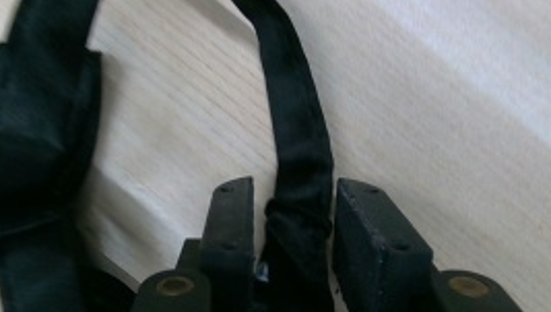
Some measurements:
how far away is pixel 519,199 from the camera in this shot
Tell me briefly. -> 115 mm from the camera.
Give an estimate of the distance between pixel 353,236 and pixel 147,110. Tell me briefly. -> Roughly 64 mm in a straight line.
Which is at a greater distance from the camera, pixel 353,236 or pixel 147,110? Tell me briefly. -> The farther one is pixel 147,110.
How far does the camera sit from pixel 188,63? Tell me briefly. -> Estimated at 116 mm.
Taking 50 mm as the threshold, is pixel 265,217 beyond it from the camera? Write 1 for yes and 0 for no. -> 1
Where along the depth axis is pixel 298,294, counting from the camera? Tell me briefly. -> It's 83 mm away.
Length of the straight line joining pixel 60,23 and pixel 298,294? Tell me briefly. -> Estimated: 62 mm.
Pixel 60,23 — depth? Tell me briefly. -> Looks like 71 mm.
